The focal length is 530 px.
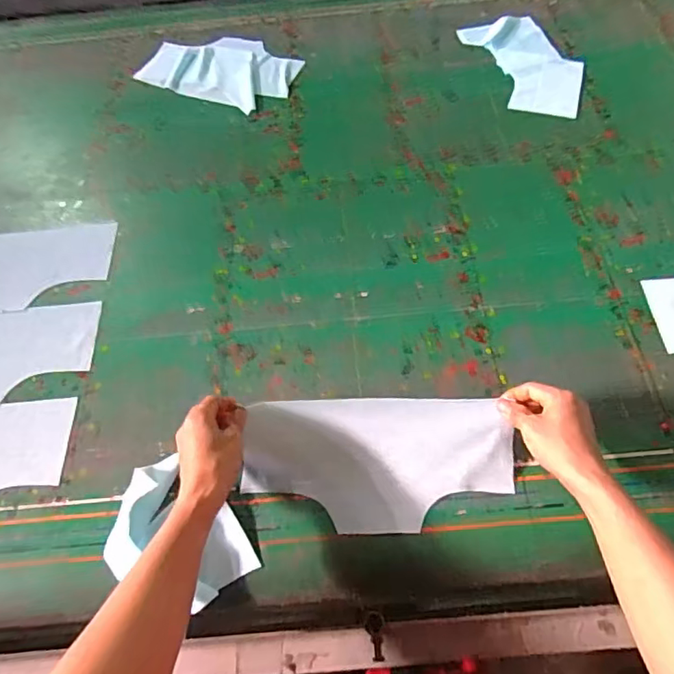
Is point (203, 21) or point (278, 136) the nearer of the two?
point (278, 136)

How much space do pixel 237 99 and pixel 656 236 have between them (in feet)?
2.416

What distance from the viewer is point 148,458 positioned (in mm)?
628

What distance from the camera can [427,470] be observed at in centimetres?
59.3

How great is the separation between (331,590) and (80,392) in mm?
401

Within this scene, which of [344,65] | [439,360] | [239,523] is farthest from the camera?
[344,65]

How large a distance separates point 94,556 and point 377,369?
386 millimetres

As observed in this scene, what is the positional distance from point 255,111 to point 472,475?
73.2 centimetres

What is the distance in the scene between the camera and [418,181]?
0.839 m

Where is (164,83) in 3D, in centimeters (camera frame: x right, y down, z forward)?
(-33.1, -48.6, 102.5)

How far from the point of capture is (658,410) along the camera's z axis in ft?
2.046

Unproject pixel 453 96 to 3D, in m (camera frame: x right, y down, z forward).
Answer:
(0.204, -0.423, 0.938)

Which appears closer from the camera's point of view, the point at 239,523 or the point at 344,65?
the point at 239,523

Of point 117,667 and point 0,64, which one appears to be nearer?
point 117,667

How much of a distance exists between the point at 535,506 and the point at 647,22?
98.1 cm

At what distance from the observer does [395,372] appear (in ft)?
2.201

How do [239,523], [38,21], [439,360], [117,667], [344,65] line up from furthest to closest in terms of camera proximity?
[38,21] → [344,65] → [439,360] → [239,523] → [117,667]

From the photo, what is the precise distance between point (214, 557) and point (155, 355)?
10.86 inches

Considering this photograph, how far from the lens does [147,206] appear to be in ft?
2.823

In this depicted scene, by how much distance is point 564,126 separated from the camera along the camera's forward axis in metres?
0.889

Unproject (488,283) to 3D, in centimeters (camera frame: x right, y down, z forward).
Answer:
(20.7, -7.3, 73.2)

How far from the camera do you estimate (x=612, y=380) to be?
0.645m

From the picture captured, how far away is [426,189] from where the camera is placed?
0.829 meters
